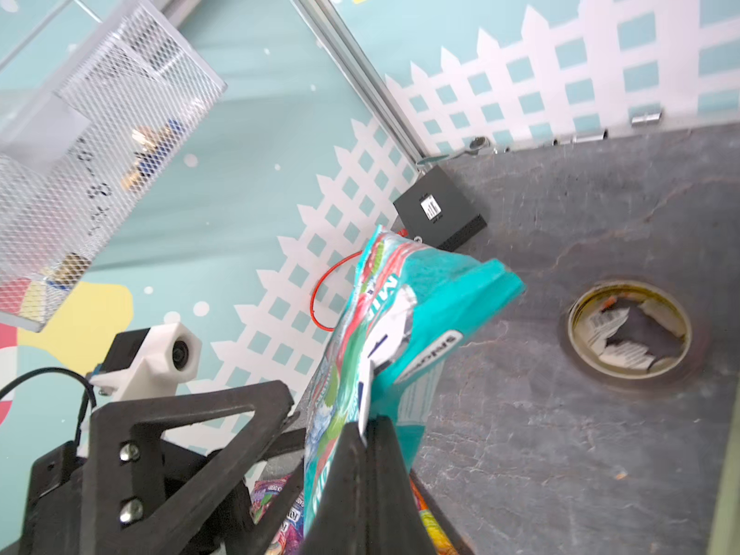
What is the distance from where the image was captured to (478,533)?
0.282 metres

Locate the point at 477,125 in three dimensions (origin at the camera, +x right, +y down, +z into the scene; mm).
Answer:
(184, -243, 527)

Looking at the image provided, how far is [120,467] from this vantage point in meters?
0.120

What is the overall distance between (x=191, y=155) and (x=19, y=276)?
240 millimetres

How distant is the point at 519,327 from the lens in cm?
34.5

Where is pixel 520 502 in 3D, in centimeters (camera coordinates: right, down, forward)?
(12.9, 18.1, 27.4)

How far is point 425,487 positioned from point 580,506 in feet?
0.449

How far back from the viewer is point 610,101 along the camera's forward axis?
39.1cm

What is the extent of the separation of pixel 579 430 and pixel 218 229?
18.66 inches

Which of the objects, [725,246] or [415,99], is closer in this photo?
[725,246]

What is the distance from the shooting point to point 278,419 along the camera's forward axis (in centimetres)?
13.8

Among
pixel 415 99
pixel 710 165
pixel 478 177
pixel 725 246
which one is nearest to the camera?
pixel 725 246

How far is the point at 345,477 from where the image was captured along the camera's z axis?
7.0cm

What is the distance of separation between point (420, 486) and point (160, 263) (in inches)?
15.93

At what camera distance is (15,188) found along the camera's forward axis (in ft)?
0.695

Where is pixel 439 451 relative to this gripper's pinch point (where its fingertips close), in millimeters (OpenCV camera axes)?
(74, 124, 240)

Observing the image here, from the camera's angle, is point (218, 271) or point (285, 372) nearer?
point (218, 271)

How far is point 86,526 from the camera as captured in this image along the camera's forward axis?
10.6cm

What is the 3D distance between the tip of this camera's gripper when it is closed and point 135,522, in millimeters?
88

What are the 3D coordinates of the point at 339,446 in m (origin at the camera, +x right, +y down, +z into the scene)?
(-0.008, 0.040, 0.081)

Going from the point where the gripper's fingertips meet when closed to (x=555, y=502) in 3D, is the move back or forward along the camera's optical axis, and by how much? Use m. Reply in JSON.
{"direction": "forward", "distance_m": 0.164}

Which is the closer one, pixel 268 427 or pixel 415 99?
pixel 268 427

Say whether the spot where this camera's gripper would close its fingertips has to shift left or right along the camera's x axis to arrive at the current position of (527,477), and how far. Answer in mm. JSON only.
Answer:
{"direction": "right", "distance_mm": 139}

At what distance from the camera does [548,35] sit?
1.204ft

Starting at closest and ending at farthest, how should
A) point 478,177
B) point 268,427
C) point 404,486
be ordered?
point 404,486 → point 268,427 → point 478,177

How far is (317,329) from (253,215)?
0.731 ft

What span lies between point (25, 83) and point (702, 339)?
24.98 inches
